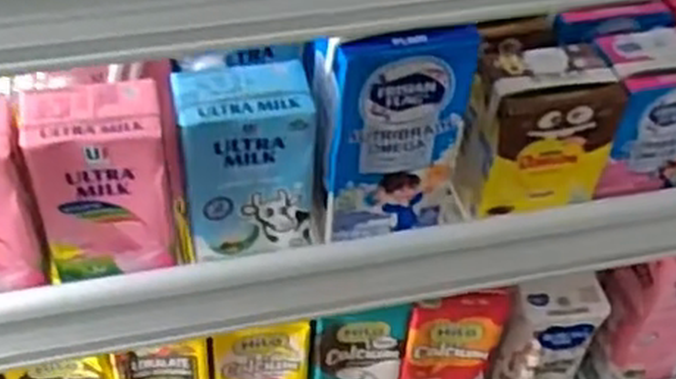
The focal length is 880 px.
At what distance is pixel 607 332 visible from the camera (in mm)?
533

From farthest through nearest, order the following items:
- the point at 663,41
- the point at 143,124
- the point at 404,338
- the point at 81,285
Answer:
the point at 404,338 > the point at 663,41 > the point at 81,285 > the point at 143,124

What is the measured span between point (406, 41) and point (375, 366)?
0.227 metres

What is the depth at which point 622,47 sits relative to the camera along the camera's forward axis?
38.1cm

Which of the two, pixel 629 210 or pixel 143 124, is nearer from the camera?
pixel 143 124

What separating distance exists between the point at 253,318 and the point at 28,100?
0.162 metres

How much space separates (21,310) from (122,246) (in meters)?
0.048

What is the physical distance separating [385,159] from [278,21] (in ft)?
0.286

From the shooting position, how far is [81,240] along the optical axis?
1.108 ft

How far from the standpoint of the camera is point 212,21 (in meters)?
0.378

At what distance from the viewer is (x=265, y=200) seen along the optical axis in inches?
13.66

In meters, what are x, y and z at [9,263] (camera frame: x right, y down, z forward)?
(-0.129, 0.029, 0.336)

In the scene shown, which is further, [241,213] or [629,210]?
[629,210]

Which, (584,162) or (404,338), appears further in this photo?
(404,338)

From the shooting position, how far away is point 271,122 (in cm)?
31.9

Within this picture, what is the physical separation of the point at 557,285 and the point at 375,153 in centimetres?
17.7

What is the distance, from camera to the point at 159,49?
0.371 m

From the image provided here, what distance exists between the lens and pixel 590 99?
356 millimetres

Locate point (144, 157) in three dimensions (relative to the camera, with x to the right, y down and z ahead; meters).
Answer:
(-0.070, -0.011, 0.313)

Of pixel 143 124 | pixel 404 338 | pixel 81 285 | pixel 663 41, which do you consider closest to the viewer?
pixel 143 124

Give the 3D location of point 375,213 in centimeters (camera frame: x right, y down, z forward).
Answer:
(1.5, 1.0, 36.9)

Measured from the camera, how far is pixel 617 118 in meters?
0.365

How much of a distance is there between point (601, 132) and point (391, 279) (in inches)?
4.73
